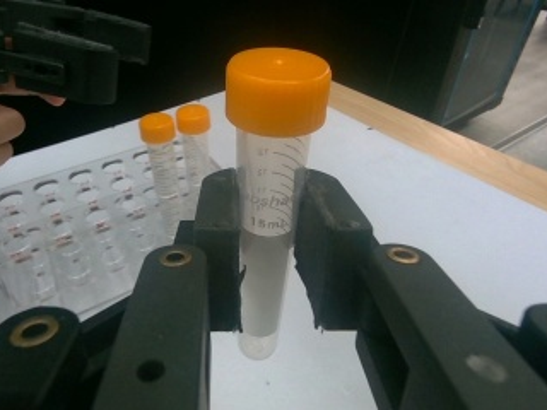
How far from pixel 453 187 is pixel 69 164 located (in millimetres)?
392

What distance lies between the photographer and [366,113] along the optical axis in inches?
20.69

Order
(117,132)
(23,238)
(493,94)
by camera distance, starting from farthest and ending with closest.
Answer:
1. (493,94)
2. (117,132)
3. (23,238)

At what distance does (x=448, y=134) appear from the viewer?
48.5 centimetres

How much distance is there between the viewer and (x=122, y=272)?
25.2cm

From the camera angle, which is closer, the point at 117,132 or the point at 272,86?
the point at 272,86

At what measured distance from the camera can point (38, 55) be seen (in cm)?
14.1

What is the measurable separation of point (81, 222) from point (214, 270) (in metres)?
0.184

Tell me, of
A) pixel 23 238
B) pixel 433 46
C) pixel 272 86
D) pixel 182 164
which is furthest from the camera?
pixel 433 46

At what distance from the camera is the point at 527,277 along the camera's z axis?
0.285 m

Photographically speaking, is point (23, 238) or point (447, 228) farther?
point (447, 228)

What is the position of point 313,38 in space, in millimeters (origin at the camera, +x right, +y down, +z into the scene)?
(150, -635, 1430)

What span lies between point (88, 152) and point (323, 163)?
26.3cm

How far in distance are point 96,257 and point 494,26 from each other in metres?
1.704

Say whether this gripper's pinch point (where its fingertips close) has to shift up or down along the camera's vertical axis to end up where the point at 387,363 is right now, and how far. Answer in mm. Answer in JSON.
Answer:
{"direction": "down", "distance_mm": 23}

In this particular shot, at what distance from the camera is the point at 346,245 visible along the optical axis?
0.243ft

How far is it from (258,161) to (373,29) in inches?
55.50

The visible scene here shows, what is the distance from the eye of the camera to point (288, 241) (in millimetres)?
92

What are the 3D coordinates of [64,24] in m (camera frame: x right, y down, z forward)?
(-0.120, -0.104, 0.203)

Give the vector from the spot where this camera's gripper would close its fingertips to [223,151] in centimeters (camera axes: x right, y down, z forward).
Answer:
(-5.6, -6.7, 30.0)

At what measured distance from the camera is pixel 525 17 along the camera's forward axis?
159.3 cm

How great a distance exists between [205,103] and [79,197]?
11.77 inches

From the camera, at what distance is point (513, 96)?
7.130ft

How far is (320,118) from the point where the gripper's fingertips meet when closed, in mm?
48

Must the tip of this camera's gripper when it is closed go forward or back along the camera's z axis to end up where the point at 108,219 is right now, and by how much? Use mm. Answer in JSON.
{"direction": "forward", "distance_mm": 114}

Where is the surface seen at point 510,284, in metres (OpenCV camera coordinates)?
(0.168, 0.057, 0.280)

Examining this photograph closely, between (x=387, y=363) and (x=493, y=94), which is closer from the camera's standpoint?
(x=387, y=363)
